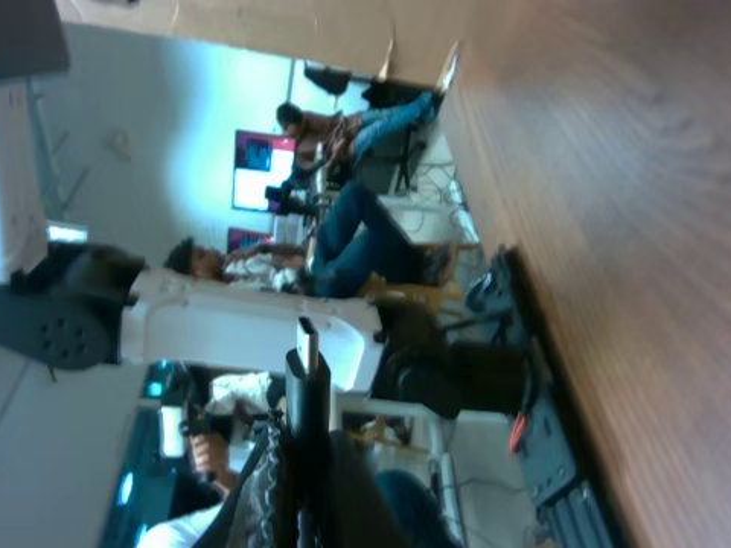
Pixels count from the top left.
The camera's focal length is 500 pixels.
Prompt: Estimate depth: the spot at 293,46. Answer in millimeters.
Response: roughly 805 millimeters

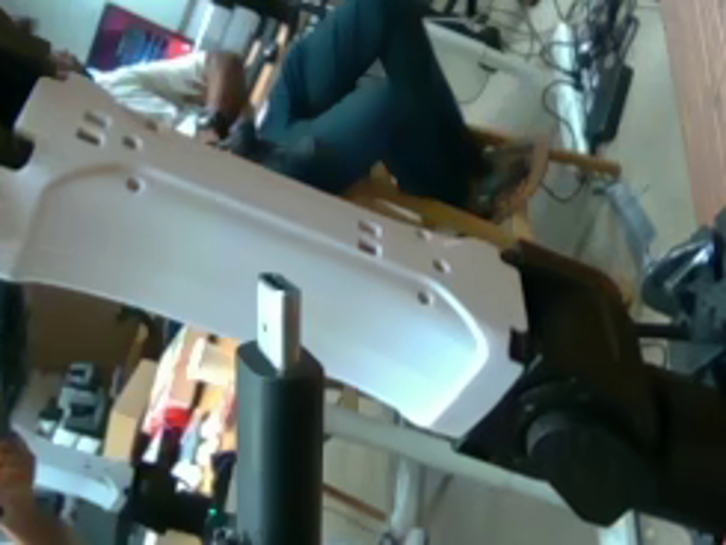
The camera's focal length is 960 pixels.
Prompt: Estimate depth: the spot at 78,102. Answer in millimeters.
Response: roughly 320 millimeters

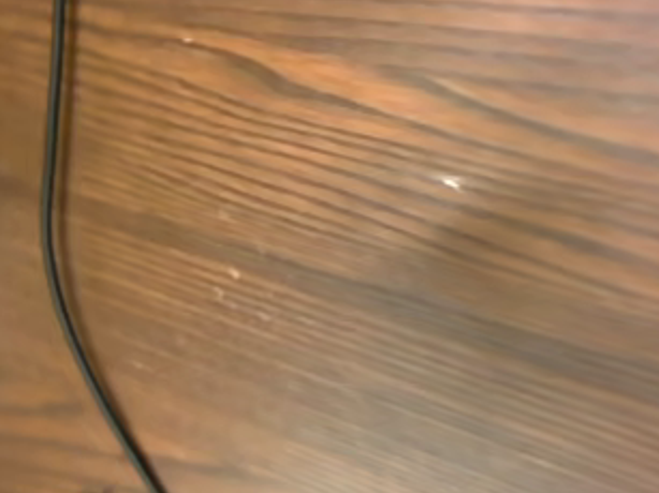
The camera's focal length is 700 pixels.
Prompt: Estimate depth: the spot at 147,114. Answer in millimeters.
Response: roughly 264 millimeters

